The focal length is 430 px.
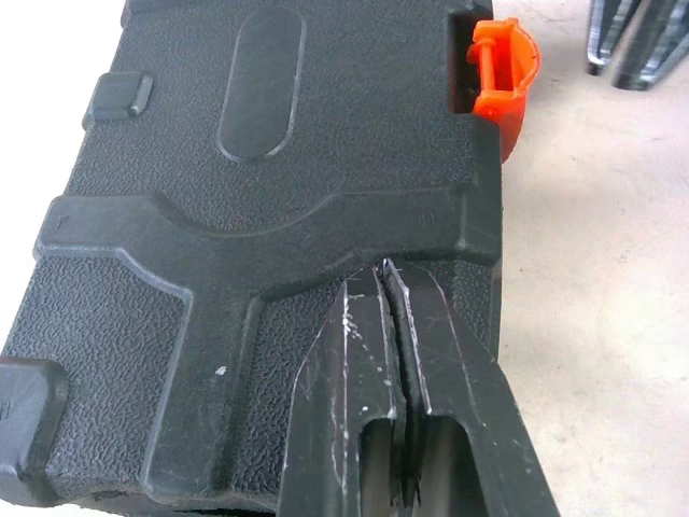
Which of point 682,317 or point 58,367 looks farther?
point 682,317

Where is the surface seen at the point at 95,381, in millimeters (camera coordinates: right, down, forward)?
(-60, 30, 103)

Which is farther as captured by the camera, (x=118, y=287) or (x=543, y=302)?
(x=543, y=302)

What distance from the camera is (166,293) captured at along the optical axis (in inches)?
4.27

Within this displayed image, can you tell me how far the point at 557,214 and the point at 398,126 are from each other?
0.251 ft

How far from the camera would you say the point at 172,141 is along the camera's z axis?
13.3cm

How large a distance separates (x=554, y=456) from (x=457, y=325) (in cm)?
9.1

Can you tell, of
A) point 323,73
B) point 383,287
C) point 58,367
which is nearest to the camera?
point 383,287

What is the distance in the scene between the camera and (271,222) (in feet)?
0.37

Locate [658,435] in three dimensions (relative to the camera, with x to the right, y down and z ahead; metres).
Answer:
(0.094, 0.053, 0.126)

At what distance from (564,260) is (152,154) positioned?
0.14 metres

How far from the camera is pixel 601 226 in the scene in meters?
0.15

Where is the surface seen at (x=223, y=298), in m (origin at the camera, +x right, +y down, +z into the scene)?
(-0.029, 0.010, 0.103)

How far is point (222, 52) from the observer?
144 millimetres

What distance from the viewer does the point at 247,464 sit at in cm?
8.9

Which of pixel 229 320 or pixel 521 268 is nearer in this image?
pixel 229 320

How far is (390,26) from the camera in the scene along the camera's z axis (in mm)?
132

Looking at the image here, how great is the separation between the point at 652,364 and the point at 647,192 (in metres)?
0.06

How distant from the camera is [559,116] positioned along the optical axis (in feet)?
0.56

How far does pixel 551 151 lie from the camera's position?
16.5 centimetres

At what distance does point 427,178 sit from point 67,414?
0.10m

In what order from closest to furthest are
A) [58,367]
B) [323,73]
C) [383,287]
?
[383,287]
[58,367]
[323,73]

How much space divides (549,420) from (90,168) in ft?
0.54
